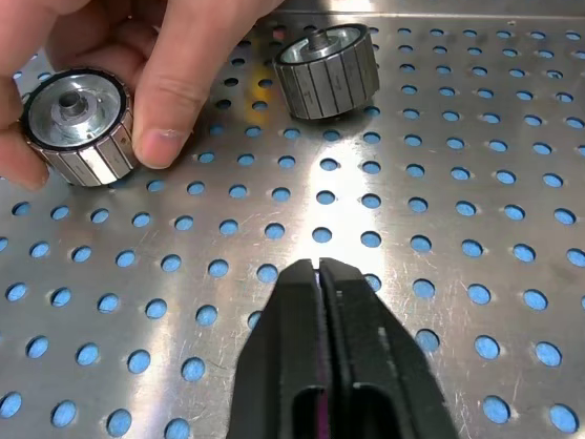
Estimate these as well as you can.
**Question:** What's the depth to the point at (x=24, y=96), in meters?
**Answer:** 0.197

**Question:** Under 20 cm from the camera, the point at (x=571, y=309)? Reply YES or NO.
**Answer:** YES

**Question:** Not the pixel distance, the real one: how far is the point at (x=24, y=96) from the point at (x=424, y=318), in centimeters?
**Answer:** 20.7

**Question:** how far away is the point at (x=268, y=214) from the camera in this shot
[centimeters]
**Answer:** 16.0

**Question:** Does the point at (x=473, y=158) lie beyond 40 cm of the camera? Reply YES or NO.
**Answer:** NO

